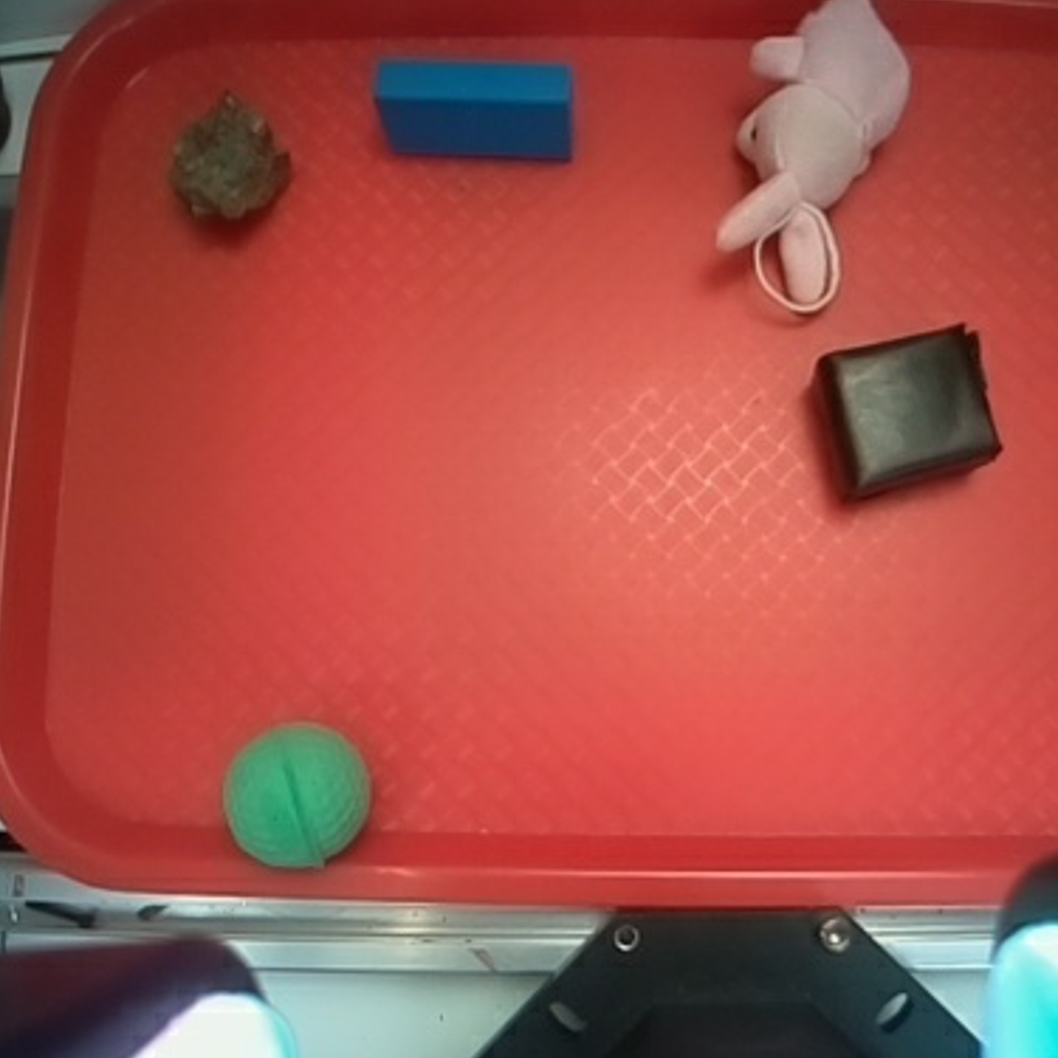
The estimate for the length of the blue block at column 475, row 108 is seven centimetres.
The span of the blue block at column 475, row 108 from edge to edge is three centimetres.
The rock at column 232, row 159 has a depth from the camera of thirty-one centimetres.
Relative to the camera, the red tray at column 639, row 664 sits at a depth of thirty-one centimetres.
